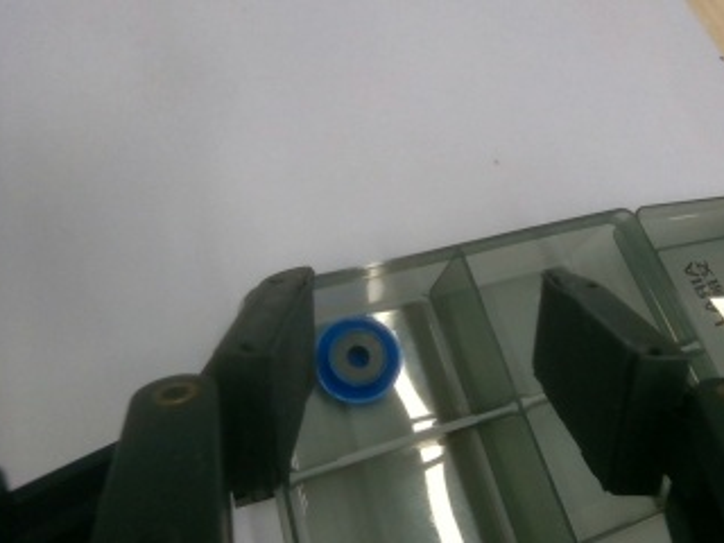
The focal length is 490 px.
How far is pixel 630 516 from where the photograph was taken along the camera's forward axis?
0.162m

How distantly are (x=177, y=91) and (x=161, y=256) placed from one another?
2.95 inches

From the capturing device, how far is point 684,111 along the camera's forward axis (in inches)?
9.69

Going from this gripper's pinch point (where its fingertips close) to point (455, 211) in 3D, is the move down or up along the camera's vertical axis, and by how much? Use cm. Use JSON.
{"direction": "up", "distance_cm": 3.1}

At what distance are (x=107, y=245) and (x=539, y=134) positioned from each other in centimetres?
18.7

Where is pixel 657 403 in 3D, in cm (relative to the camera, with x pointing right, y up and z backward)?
(3.9, -1.8, -6.3)

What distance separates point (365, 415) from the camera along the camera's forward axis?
0.540ft

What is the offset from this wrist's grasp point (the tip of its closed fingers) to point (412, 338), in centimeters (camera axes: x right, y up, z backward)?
(0.5, -1.7, -6.4)

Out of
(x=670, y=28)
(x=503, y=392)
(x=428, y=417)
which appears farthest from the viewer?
(x=670, y=28)

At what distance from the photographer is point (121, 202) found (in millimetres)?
183

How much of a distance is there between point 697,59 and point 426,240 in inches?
7.99

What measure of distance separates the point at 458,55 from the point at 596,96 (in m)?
0.073

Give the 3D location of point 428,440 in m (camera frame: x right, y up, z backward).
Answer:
(0.022, -0.056, -0.163)

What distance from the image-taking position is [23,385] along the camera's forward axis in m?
0.154

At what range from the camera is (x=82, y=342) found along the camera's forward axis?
16.2 centimetres

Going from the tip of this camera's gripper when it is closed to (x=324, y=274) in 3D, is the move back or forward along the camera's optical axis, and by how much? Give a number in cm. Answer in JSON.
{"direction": "forward", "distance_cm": 2.7}

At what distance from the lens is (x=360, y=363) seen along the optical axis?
0.545 ft

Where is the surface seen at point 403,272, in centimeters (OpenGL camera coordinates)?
(1.3, 0.0, -14.9)

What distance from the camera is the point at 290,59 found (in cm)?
22.1

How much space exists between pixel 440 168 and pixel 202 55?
4.48 inches

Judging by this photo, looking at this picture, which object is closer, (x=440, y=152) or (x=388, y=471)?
(x=388, y=471)

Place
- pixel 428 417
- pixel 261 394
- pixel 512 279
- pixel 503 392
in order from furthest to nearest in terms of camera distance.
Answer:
1. pixel 512 279
2. pixel 428 417
3. pixel 503 392
4. pixel 261 394

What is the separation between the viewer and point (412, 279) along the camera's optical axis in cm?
15.7

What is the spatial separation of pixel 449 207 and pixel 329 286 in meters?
0.083

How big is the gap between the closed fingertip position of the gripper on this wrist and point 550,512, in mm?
73

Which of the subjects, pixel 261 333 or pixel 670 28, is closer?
pixel 261 333

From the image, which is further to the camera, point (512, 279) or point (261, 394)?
point (512, 279)
